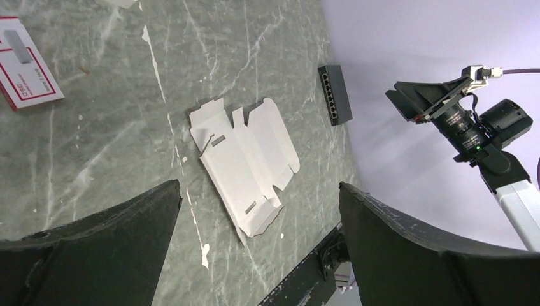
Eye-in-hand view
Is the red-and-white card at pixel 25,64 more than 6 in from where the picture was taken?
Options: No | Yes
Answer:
Yes
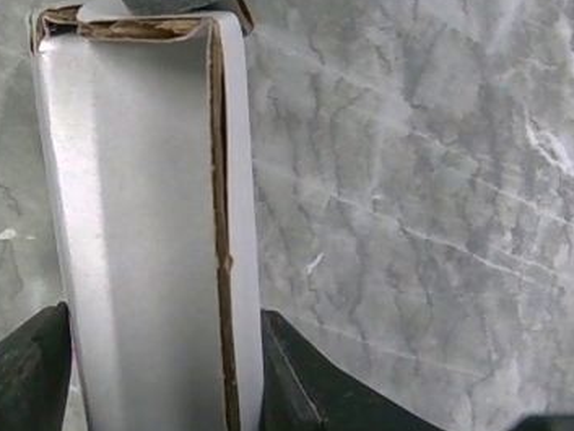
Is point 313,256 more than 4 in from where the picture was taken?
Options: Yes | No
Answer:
Yes
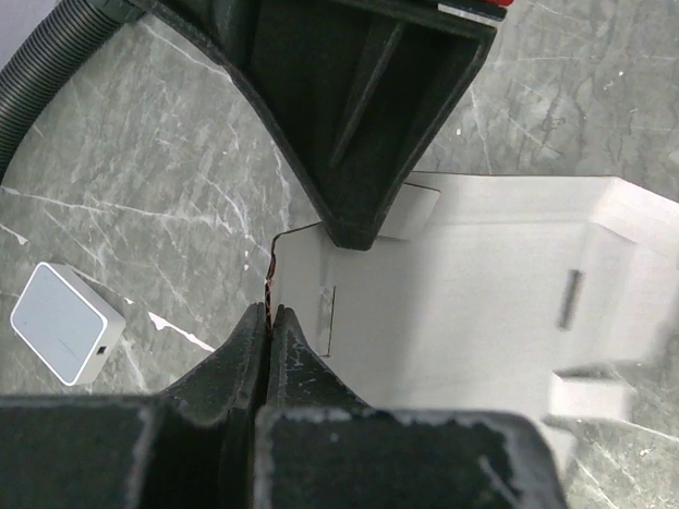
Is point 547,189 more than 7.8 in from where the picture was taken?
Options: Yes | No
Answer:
Yes
